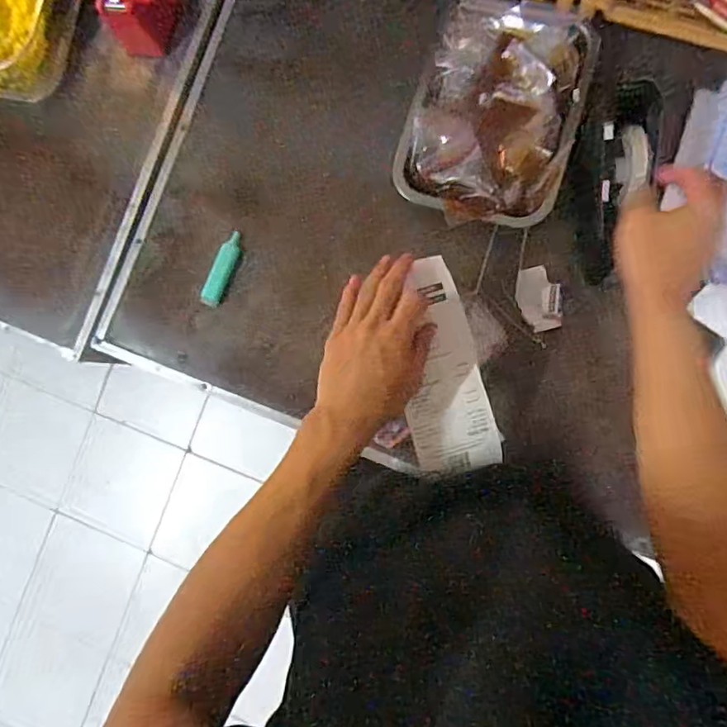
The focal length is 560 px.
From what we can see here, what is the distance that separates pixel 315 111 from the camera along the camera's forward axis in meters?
0.732

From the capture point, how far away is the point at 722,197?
49.6 cm

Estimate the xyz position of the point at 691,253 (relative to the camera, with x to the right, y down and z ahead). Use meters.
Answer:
(0.270, -0.091, 0.465)

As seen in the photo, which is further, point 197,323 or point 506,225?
point 197,323

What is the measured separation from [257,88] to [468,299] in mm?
402

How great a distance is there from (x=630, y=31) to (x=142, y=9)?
608mm

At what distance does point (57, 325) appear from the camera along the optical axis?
0.796 meters

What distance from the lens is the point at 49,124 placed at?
0.813 meters

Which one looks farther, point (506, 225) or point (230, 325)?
point (230, 325)

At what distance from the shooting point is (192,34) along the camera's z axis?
0.763 meters

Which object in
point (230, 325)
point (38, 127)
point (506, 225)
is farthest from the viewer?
point (38, 127)

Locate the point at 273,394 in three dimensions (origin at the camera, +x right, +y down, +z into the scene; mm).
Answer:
(-115, 40, 723)

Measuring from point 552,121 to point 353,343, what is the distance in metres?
0.393

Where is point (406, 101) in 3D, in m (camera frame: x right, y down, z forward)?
(0.053, -0.322, 0.692)

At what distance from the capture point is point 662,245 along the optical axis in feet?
1.442

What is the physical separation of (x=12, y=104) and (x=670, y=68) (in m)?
0.874

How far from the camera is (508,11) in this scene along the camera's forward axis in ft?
2.210

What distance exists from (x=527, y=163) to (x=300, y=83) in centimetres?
31.6

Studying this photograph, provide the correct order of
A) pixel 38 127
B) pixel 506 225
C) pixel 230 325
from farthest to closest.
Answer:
1. pixel 38 127
2. pixel 230 325
3. pixel 506 225

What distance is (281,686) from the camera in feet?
1.357

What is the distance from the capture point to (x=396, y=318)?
496 mm

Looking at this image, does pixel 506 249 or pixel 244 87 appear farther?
pixel 244 87

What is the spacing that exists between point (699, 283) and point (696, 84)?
9.57 inches
